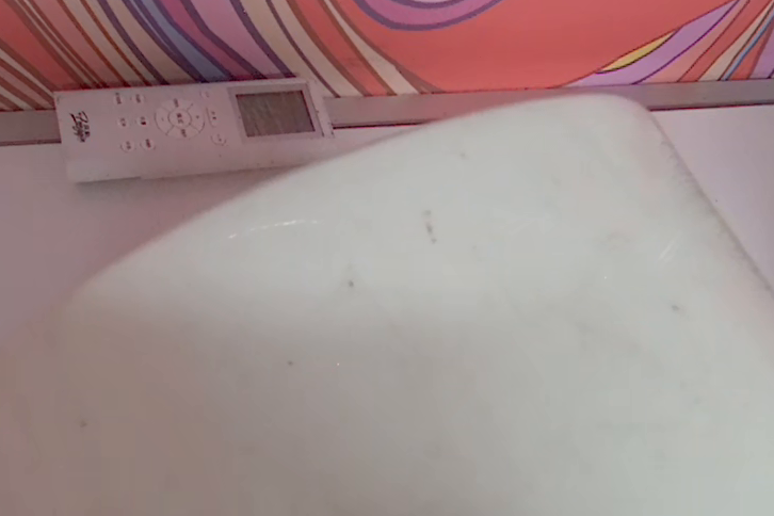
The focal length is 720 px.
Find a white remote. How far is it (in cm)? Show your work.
Position in the image: (167, 130)
Edges: (60, 137), (327, 122)
Size in pixels = √((327 − 60)² + (137 − 122)²) = 267 px
True size ≈ 15.0 cm
Depth = focal length × true size ÷ size in pixels = 720 × 15.0 ÷ 267 = 40.4 cm
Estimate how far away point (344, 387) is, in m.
0.115
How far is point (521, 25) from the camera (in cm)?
46.6
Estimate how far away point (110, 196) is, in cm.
39.0
